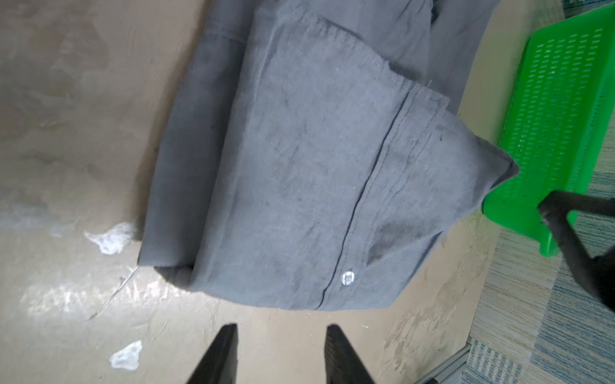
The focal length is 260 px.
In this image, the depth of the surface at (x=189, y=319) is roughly 6.3 inches.
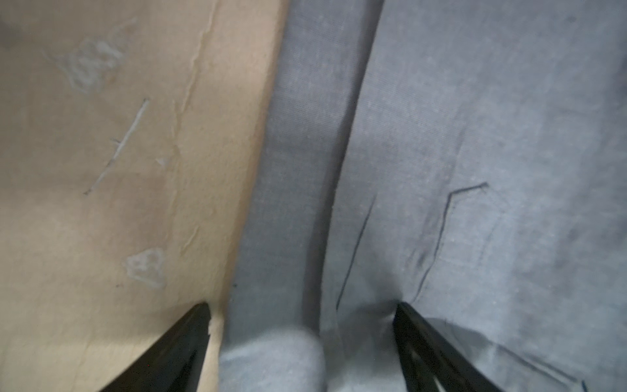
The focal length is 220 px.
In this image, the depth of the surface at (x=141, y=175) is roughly 2.8 inches.
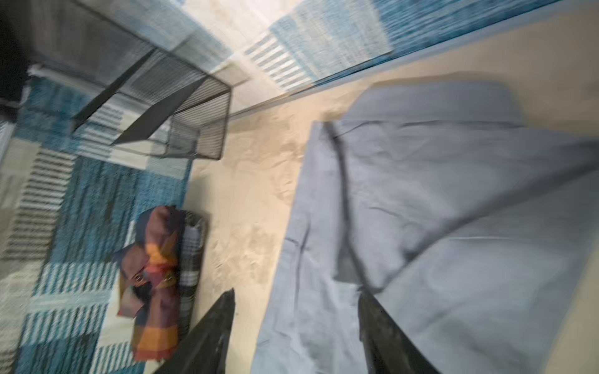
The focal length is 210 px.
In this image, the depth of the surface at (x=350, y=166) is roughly 10.6 inches.
